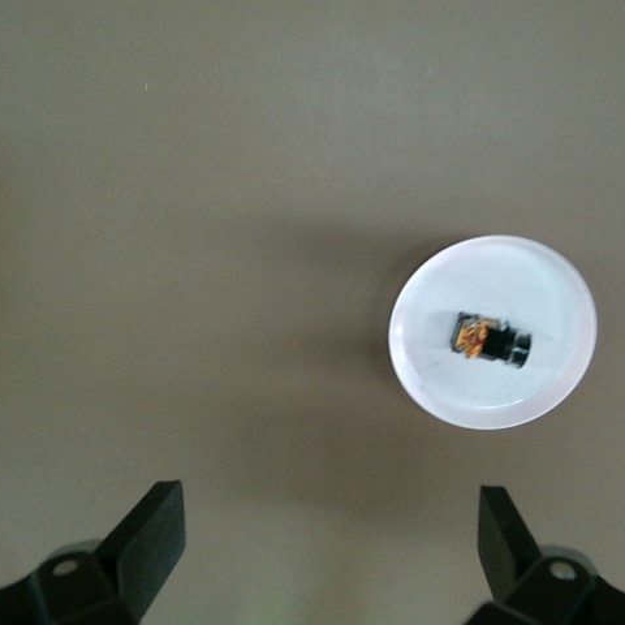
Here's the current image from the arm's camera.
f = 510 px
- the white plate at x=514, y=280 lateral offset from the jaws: 145 mm to the right
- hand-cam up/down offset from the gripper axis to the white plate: 56 mm up
